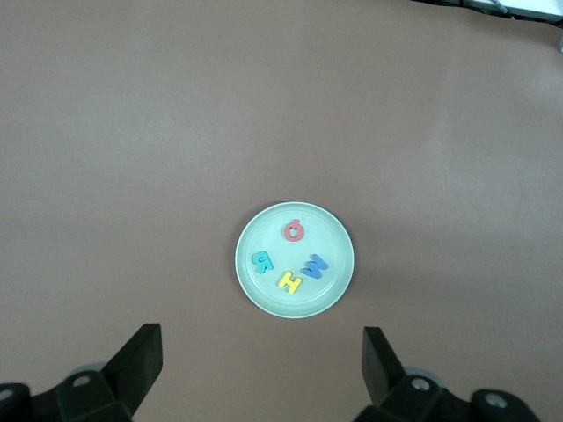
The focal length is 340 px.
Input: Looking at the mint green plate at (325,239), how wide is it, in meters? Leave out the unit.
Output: 0.199
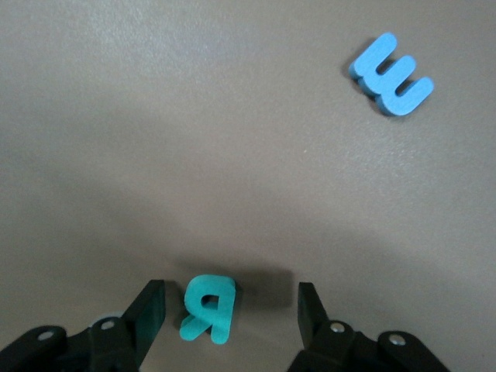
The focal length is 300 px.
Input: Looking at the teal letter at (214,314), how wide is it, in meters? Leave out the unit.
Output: 0.024
